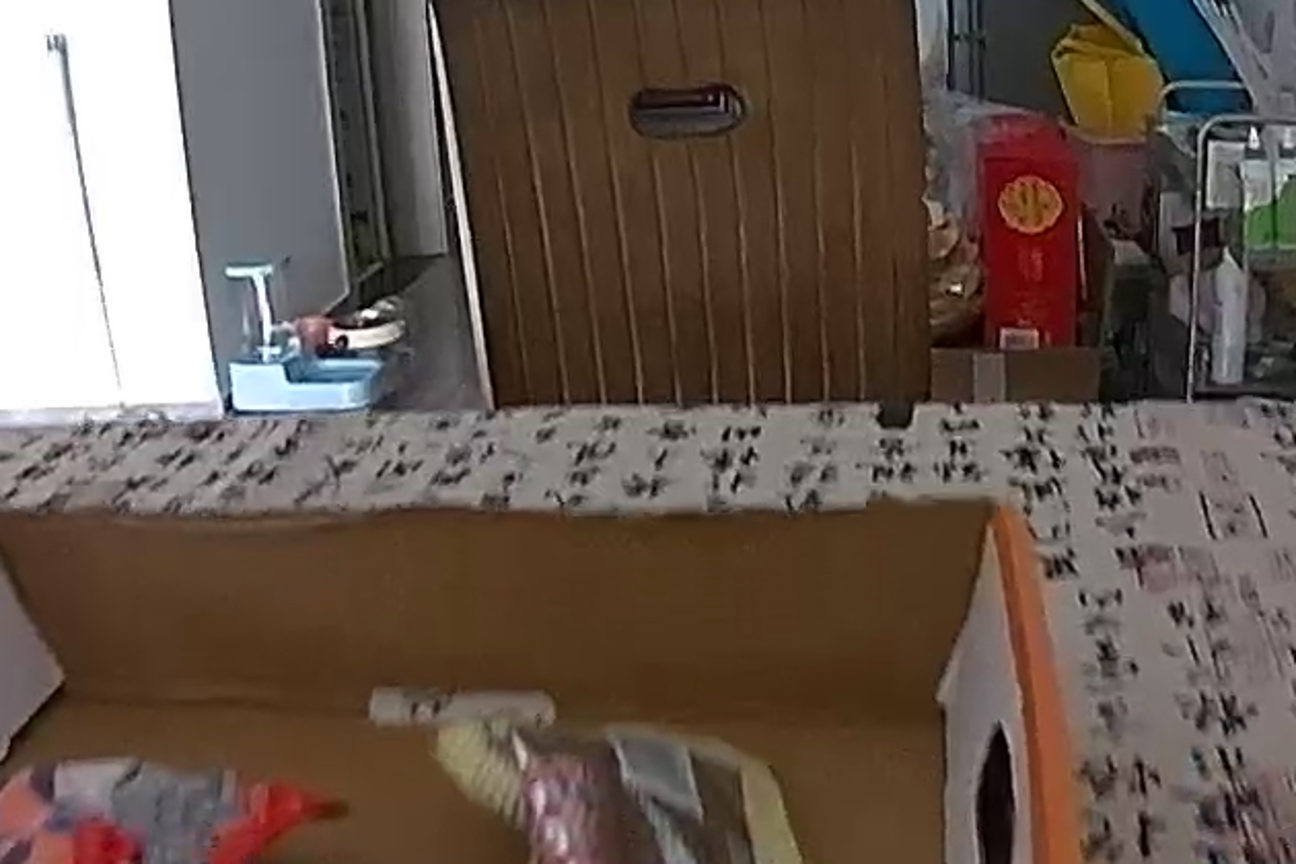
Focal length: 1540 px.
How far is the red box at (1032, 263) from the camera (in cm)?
198.9
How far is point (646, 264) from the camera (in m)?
1.212
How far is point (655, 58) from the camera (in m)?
1.194
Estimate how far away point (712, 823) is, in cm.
35.0
